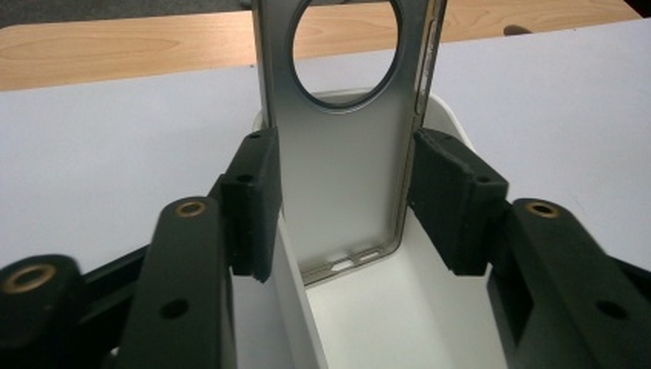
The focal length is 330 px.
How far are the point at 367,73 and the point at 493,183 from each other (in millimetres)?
244

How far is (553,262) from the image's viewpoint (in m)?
0.063

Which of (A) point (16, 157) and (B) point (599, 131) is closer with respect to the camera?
(A) point (16, 157)

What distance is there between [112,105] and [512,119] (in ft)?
1.101

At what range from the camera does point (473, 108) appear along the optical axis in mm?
307

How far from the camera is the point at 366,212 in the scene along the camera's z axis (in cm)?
19.7

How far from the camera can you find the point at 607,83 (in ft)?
1.201

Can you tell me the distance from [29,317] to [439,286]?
0.184 meters

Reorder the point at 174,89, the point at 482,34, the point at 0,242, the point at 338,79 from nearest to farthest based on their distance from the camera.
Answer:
1. the point at 0,242
2. the point at 174,89
3. the point at 338,79
4. the point at 482,34

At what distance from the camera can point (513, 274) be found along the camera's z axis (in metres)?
0.078

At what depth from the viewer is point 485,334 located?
0.166 metres

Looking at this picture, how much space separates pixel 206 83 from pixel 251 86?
3.5cm

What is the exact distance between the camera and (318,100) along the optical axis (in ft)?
0.474

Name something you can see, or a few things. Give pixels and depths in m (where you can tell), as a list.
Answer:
- phone case [343, 154]: 0.165 m
- bin [297, 315]

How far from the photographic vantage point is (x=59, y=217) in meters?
0.196

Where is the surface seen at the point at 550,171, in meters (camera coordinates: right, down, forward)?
(0.195, -0.012, 0.286)

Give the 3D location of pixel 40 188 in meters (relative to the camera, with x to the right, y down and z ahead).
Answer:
(-0.174, 0.002, 0.202)

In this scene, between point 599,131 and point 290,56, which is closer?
point 290,56
